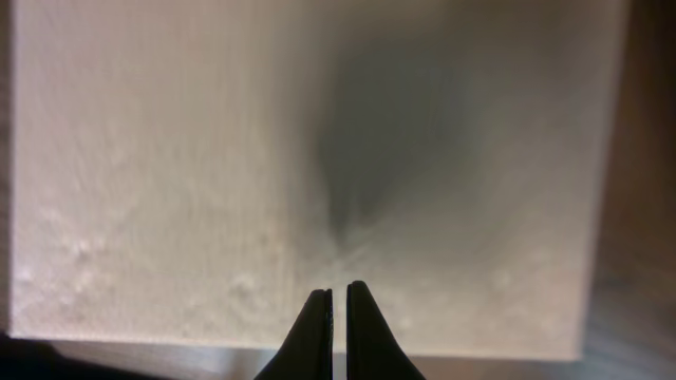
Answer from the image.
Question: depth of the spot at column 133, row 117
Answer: 14.4 centimetres

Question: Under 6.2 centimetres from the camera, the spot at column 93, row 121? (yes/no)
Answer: No

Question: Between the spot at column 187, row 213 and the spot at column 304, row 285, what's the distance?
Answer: 6.0 centimetres

